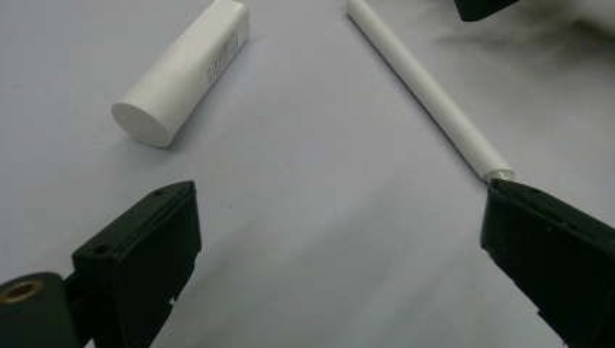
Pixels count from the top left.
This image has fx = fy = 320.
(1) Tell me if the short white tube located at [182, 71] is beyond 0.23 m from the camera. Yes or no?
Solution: no
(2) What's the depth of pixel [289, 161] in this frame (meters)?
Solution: 0.14
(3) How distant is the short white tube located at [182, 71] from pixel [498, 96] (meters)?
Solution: 0.17
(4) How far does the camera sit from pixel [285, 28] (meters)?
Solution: 0.19
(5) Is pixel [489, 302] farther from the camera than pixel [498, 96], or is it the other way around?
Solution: pixel [498, 96]
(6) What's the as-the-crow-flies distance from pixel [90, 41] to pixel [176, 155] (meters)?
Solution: 0.09
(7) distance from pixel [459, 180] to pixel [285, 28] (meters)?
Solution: 0.13
